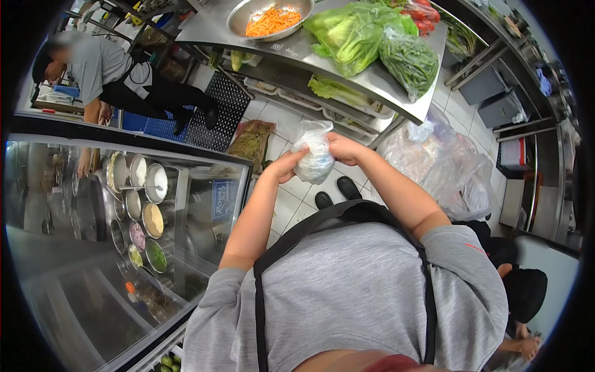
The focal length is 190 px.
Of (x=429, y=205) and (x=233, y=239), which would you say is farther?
(x=233, y=239)

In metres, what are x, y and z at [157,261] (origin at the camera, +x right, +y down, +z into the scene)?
(-0.522, 0.271, 0.531)

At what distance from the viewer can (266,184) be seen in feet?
1.308

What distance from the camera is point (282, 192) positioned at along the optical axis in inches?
52.92

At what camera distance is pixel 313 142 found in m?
0.380

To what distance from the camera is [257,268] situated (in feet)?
0.714

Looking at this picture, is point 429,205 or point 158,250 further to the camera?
point 158,250

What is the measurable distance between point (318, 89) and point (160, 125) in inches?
69.73

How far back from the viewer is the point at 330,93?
2.023ft

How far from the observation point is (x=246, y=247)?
0.338 m

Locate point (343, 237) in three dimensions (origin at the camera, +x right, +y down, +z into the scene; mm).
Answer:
(54, 56, 212)

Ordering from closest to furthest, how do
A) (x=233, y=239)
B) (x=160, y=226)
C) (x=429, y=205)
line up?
(x=429, y=205), (x=233, y=239), (x=160, y=226)

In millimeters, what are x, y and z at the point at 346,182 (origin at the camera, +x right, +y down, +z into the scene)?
(321, -44, 1223)

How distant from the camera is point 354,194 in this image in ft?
3.953

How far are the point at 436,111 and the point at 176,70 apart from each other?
6.238ft

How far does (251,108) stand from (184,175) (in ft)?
3.333

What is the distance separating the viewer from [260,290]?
18.7 cm

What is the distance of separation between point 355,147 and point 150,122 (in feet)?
7.305

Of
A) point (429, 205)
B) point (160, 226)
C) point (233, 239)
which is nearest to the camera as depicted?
point (429, 205)

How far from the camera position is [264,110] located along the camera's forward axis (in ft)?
4.413

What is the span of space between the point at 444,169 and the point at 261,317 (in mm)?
1298

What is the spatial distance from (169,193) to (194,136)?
3.833 feet
